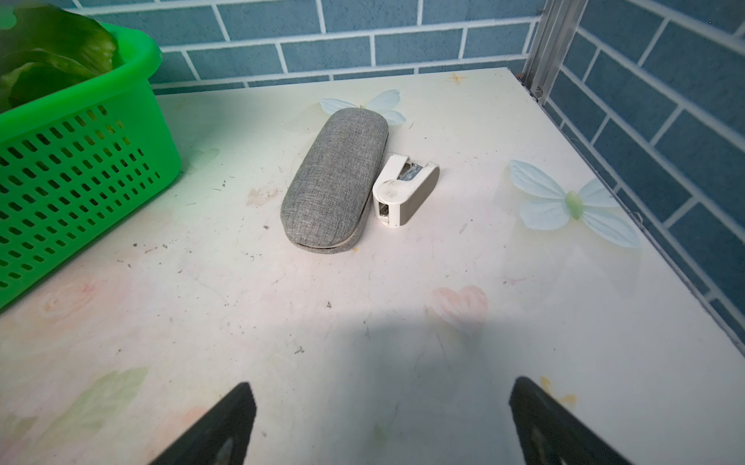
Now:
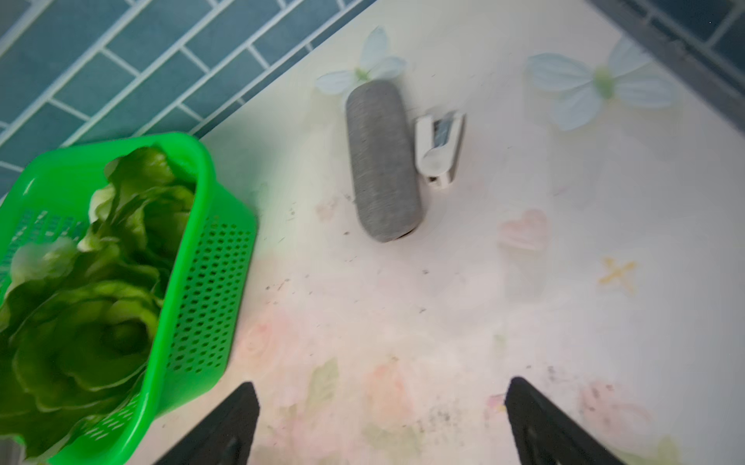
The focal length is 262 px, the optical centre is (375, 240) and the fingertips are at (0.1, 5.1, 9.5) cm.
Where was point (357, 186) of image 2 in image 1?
[299, 174]
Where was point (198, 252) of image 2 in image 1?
[58, 135]
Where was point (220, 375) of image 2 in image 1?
out of view
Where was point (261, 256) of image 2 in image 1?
[156, 209]
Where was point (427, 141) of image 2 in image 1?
[393, 172]
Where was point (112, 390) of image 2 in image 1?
out of view
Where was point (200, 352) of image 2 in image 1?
out of view
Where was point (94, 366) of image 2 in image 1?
out of view
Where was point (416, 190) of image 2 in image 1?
[361, 210]
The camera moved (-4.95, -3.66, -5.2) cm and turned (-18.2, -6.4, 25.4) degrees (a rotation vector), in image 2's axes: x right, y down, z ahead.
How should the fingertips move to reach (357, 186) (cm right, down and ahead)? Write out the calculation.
Same point in image 1: (299, 174)
Lens distortion: small
Corrected for the turn = (299, 174) rotated by (18.2, 6.4, -25.4) degrees = (281, 120)
Disparity in x = 281 - 357 = -76 px
Pixels from centre = 281 - 375 = -94 px
Depth = (focal length * move right - pixels from centre * move ahead) / disparity = (262 * (-4.95) - (-94) * (-5.2)) / (-76) = (-1296.9 - 488.8) / (-76) = -1785.7 / (-76) = 23.5 cm
Right of the camera ≈ -1.6 cm
Down from the camera ≈ -4.5 cm
From the fingertips = (right, down, depth) - fingertips = (-1.6, -4.5, 23.5) - (0.1, 5.1, 9.5) = (-1.7, -9.6, 14.0) cm
Between the fingers? no
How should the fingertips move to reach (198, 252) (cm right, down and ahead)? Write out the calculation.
Same point in image 1: (58, 135)
Lens distortion: small
Corrected for the turn = (58, 135) rotated by (18.2, 6.4, -25.4) degrees = (68, 195)
Disparity in x = 68 - 198 = -130 px
Pixels from centre = 68 - 375 = -307 px
Depth = (focal length * move right - pixels from centre * move ahead) / disparity = (262 * (-4.95) - (-307) * (-5.2)) / (-130) = (-1296.9 - 1596.4) / (-130) = -2893.3 / (-130) = 22.3 cm
Right of the camera = (x - centre x) * depth / focal length = (198 - 375) * 22.3 / 262 = -15.1 cm
Down from the camera = (y - centre y) * depth / focal length = (252 - 240) * 22.3 / 262 = 1.0 cm
From the fingertips = (right, down, depth) - fingertips = (-15.1, 1.0, 22.3) - (0.1, 5.1, 9.5) = (-15.2, -4.1, 12.8) cm
Between the fingers? no
